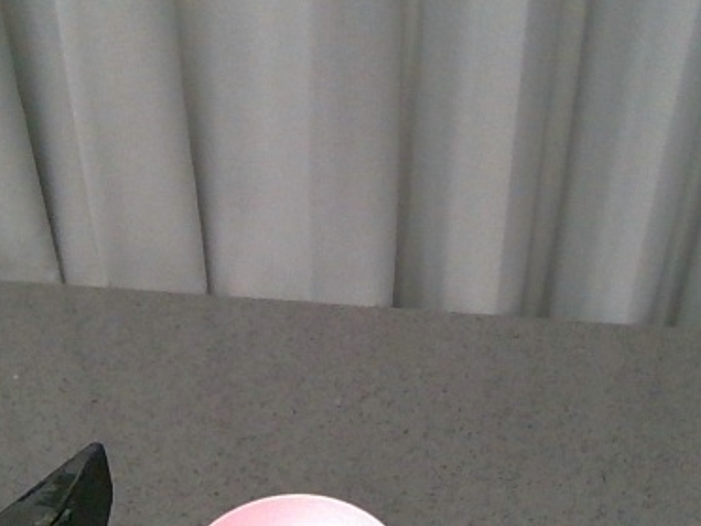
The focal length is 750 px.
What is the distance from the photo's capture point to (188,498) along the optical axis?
18.84 inches

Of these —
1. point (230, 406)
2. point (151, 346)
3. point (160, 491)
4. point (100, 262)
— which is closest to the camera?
point (160, 491)

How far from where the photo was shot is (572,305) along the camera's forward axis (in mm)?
710

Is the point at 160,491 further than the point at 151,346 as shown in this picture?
No

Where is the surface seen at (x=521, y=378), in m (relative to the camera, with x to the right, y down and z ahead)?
(0.134, 0.091, 0.588)

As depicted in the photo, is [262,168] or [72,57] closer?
[72,57]

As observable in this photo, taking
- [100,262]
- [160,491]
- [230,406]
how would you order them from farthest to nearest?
[100,262] → [230,406] → [160,491]

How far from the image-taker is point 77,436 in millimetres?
528

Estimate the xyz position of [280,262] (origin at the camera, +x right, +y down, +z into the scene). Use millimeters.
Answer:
(-63, 0, 677)

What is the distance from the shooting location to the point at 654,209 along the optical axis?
2.069 ft

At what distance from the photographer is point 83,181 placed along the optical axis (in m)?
0.659

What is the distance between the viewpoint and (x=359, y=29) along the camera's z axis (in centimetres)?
57.2

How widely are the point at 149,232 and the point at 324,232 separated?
0.156 meters

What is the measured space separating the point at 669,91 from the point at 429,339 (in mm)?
271

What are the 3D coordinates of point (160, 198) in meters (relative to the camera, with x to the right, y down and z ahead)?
(-0.164, -0.056, 0.645)

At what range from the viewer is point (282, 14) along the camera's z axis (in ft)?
1.858

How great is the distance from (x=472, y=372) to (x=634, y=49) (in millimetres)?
281

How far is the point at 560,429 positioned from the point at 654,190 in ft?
0.729

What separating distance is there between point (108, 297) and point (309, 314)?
19.0 centimetres

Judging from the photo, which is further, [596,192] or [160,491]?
[596,192]

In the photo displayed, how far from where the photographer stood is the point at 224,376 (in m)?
0.588

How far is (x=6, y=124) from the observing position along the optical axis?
0.627m

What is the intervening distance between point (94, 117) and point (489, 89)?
12.44 inches
